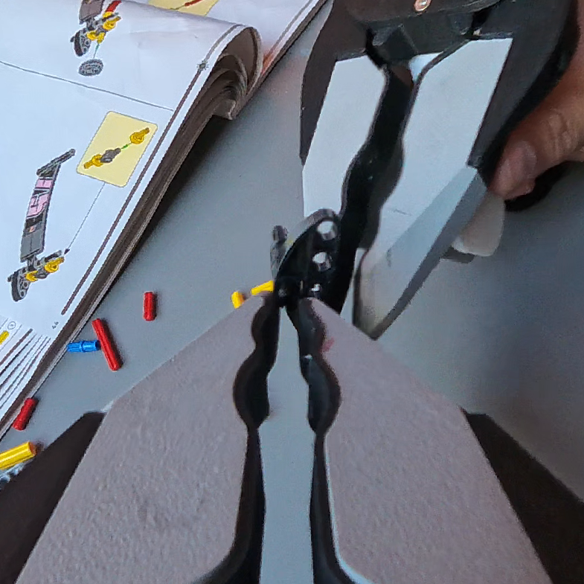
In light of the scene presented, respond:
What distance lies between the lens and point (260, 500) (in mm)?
85

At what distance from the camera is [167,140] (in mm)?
317

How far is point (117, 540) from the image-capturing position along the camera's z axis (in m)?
0.071

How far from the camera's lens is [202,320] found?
0.288 metres

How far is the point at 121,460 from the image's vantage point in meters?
0.084

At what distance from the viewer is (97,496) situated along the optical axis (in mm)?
78

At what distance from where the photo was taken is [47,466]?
0.083 metres

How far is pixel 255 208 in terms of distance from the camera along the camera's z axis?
1.059 feet

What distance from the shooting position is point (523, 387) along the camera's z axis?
0.243 metres
